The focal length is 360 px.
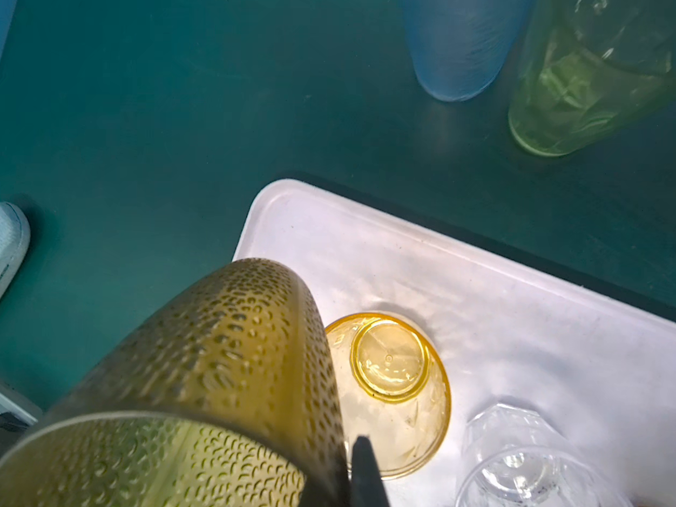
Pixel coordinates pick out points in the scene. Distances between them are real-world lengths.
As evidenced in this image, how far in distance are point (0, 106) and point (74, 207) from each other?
16.7cm

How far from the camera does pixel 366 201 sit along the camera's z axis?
0.299m

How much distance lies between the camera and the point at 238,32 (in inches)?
13.29

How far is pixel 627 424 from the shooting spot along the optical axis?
0.246m

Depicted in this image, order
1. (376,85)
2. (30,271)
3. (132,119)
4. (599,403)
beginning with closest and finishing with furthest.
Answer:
(599,403) < (376,85) < (132,119) < (30,271)

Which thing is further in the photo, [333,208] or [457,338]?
[333,208]

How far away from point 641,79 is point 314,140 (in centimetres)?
22.1

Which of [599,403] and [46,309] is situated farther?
[46,309]

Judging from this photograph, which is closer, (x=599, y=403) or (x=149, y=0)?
(x=599, y=403)

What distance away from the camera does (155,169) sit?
0.354 meters

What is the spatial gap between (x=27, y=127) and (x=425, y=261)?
0.454 meters

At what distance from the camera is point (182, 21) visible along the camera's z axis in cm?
35.5

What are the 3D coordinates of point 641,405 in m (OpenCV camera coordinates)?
(0.198, 0.094, 0.244)

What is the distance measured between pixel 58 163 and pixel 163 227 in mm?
154

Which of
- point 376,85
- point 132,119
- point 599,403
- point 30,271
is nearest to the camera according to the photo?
point 599,403

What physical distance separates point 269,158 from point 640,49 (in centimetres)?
25.4

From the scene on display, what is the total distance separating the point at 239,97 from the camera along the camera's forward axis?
1.097 feet

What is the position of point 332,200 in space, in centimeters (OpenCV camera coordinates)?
(-0.5, -4.2, 30.3)

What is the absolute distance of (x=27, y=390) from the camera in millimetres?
382

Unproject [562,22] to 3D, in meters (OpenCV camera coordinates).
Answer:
(0.087, -0.084, 0.144)

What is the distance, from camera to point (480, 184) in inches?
10.97

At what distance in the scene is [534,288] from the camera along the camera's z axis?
0.263m

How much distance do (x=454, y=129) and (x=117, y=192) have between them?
32.5 centimetres
